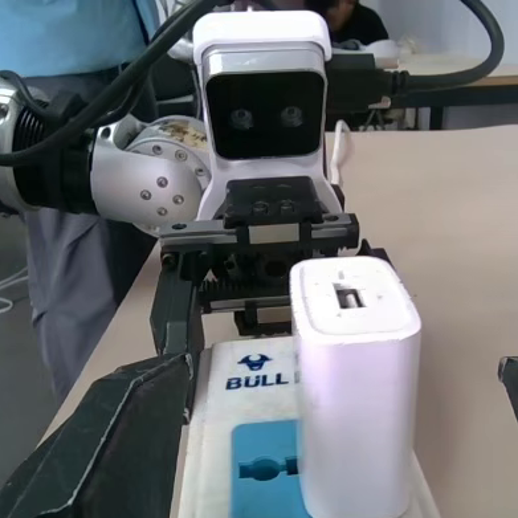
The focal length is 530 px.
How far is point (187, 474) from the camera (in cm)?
12.9
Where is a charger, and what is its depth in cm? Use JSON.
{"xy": [353, 384], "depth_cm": 9.6}
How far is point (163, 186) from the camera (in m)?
0.288
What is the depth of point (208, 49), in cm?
17.2
